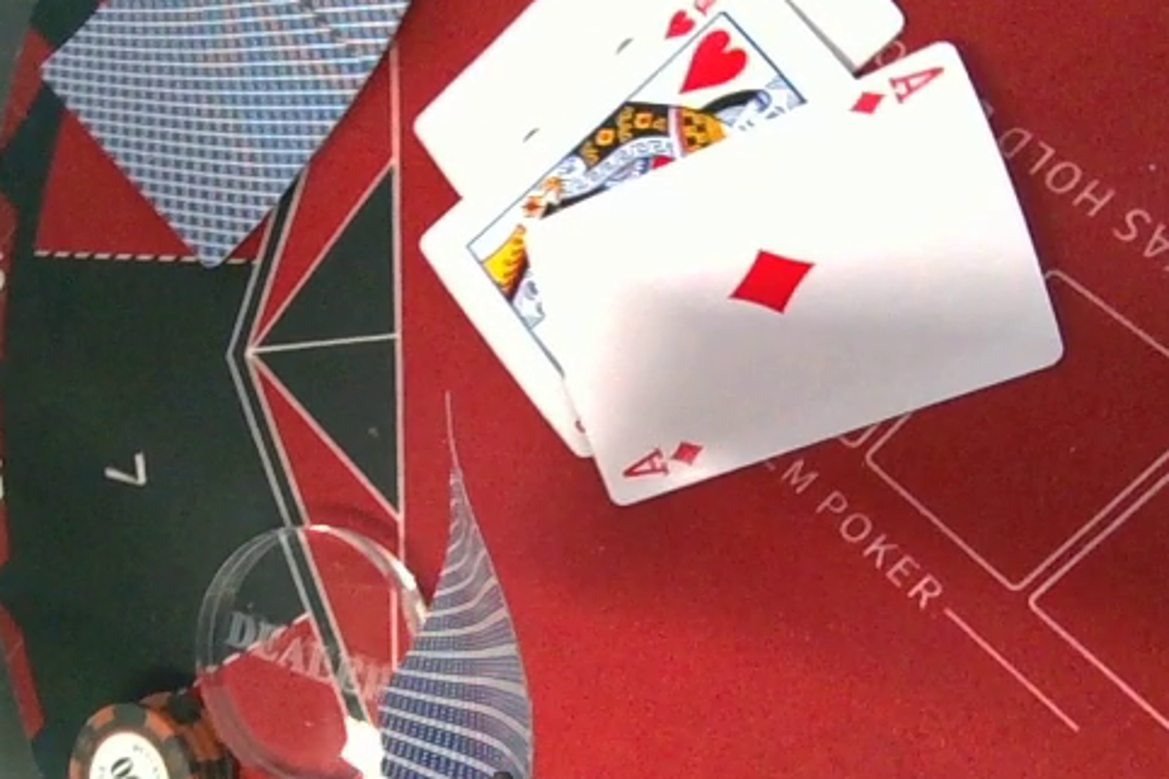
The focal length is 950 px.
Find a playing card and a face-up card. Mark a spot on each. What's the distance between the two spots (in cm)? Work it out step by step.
Playing card: pixel (824, 277), depth ≈ 17.4 cm
Face-up card: pixel (736, 59), depth ≈ 18.2 cm
Offset across the image ≈ 4.6 cm
Depth offset = 18.2 − 17.4 = 0.8 cm
Straight-line distance = √(offset across the image² + depth offset²) = √(4.6² + 0.8²) = 4.7 cm
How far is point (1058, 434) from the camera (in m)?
0.163
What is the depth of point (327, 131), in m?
0.223
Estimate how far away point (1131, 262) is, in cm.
15.9
